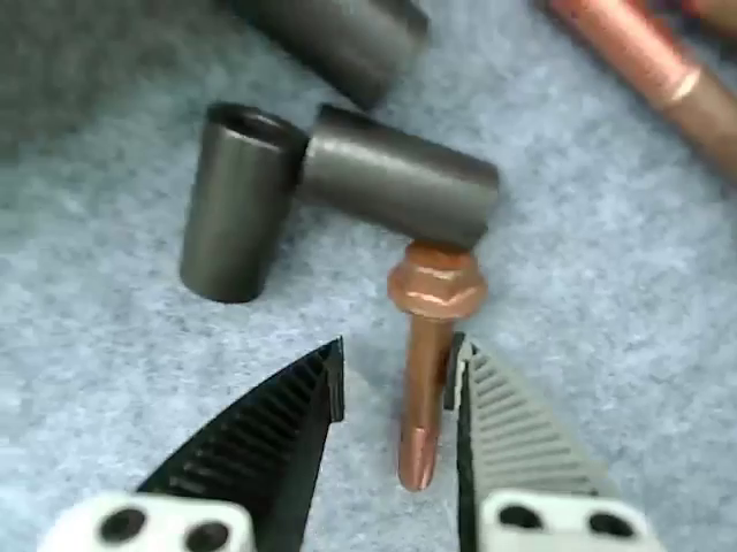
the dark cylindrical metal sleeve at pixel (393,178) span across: 1.5 cm.
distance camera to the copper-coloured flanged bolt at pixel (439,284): 9.6 cm.
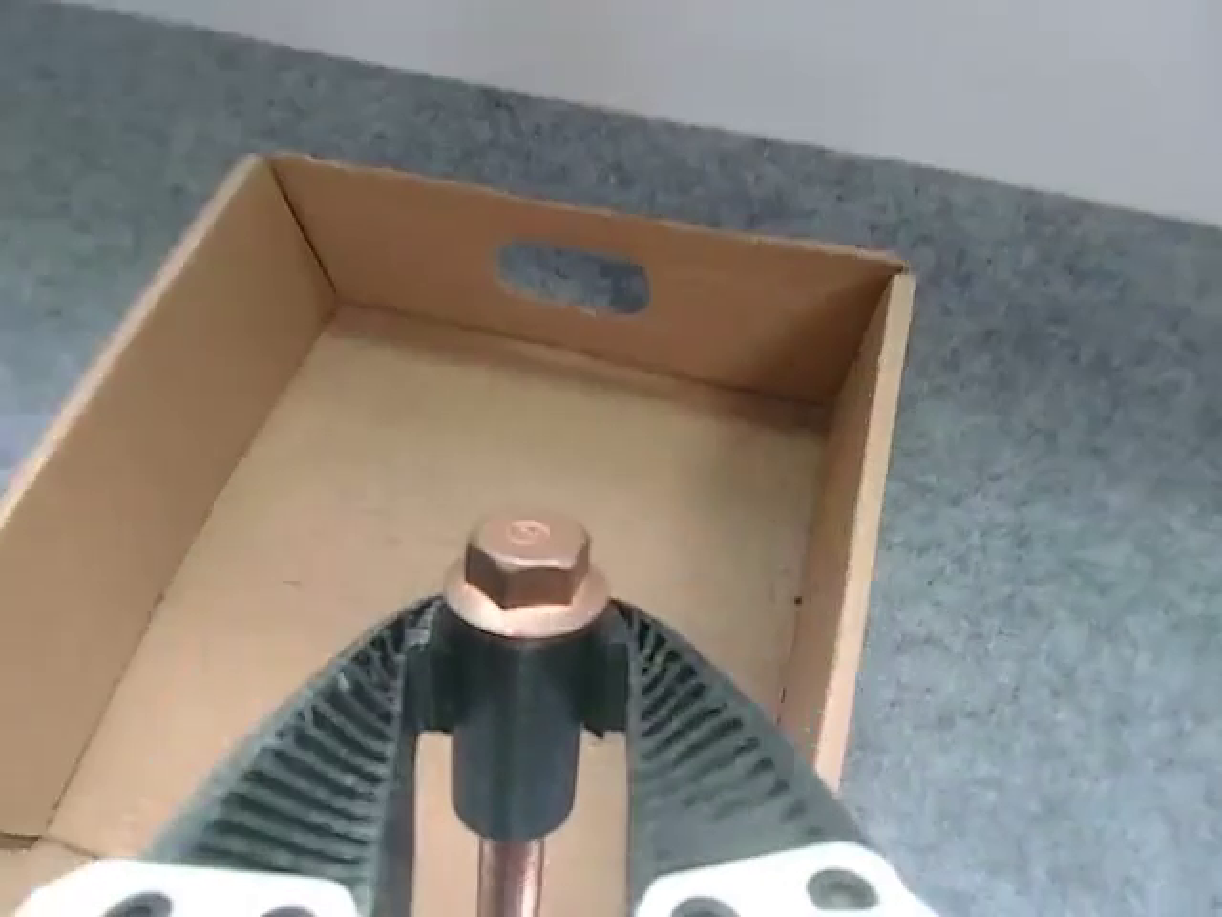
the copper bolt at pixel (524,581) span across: 2.0 cm.
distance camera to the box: 29.4 cm.
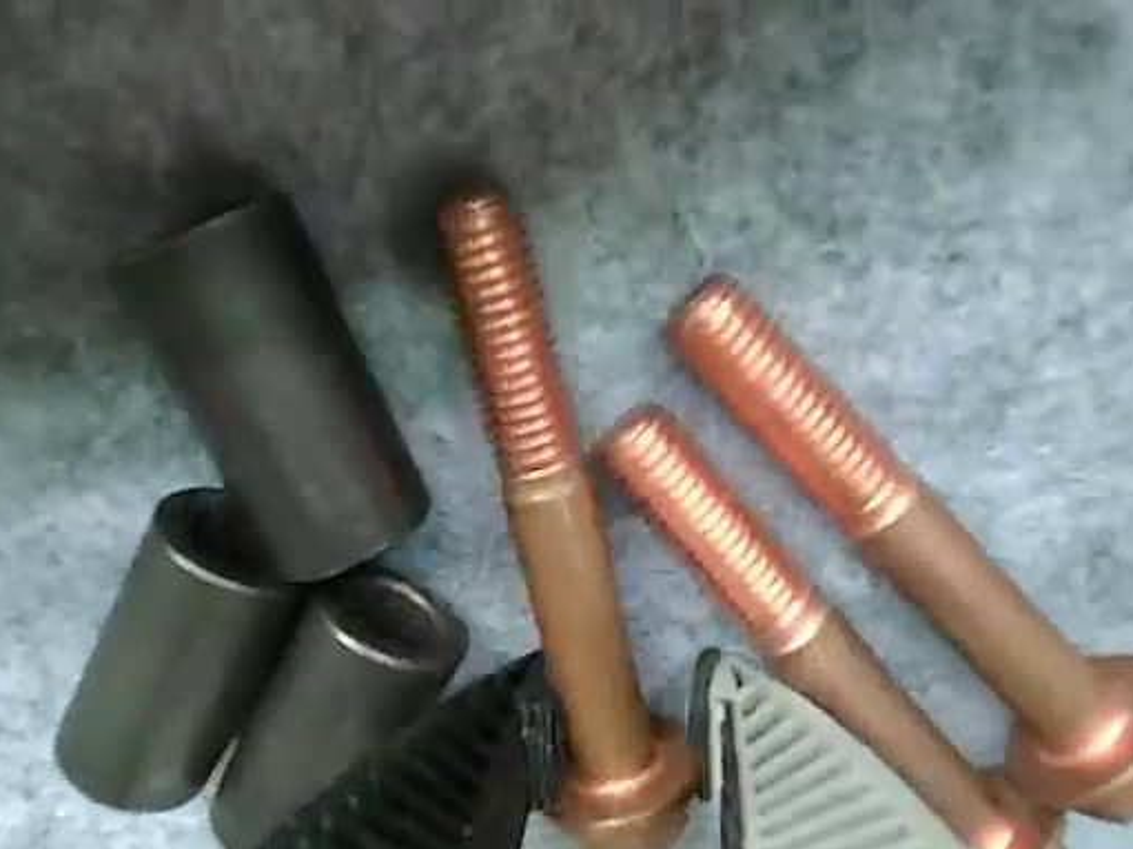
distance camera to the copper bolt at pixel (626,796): 11.0 cm.
